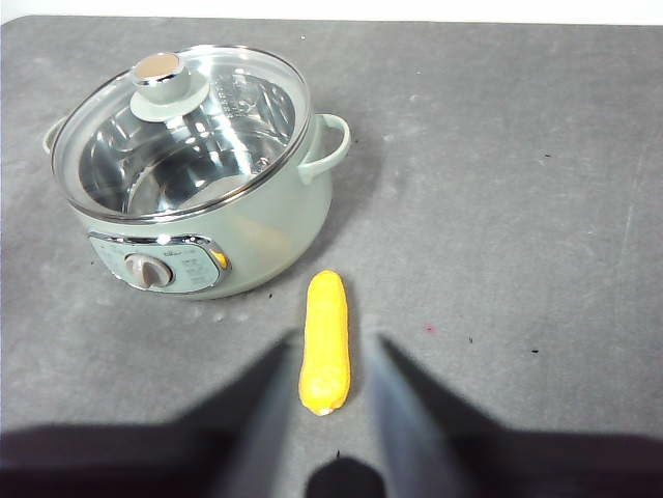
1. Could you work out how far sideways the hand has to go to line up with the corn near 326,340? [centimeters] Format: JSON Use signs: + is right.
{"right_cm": -1.0}
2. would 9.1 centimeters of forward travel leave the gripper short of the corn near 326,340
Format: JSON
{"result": true}
